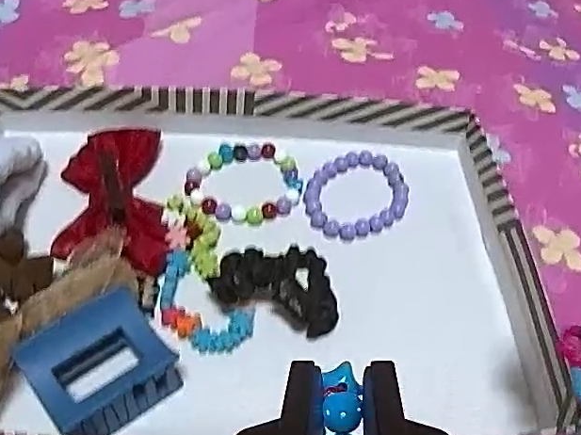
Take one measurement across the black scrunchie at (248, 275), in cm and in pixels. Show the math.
Real size ≈ 6.2 cm
Edges: (220, 259), (336, 304)
Size in the image = sqrt((336 - 220)^2 + (304 - 259)^2) = 124 px
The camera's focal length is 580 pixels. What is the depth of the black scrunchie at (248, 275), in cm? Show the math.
Depth = focal length * real size / size in the image = 580 * 6.2 / 124 = 29.0 cm
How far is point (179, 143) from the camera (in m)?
0.362
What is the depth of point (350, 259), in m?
0.322
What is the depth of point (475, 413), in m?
0.271
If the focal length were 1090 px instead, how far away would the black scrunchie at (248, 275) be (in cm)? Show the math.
Depth = focal length * real size / size in the image = 1090 * 6.2 / 124 = 54.5 cm
